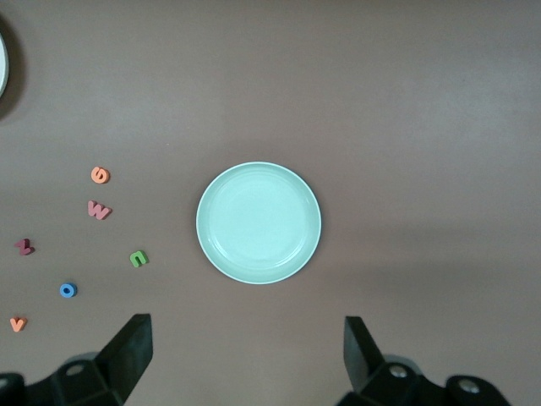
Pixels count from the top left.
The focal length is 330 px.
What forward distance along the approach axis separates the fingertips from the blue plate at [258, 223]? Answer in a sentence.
The forward distance from the fingertips along the approach axis to the blue plate at [258, 223] is 37.7 cm.
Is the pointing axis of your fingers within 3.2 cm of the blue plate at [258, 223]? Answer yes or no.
yes
